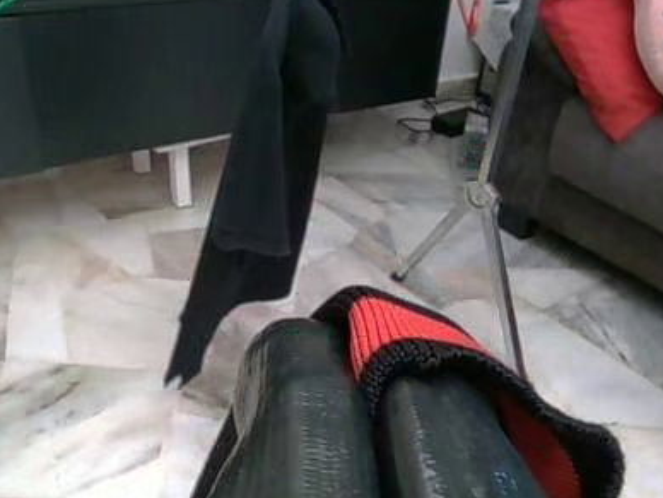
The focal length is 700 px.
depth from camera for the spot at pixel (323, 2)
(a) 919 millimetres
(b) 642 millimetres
a
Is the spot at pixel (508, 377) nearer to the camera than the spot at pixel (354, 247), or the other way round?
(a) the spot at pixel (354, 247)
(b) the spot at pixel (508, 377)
b
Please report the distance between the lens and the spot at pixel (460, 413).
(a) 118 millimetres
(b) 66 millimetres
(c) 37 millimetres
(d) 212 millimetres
b
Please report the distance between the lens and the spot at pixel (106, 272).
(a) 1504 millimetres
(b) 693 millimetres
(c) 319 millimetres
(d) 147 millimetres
a
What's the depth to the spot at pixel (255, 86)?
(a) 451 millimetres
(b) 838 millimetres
b
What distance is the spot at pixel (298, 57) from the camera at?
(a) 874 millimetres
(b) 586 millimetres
a
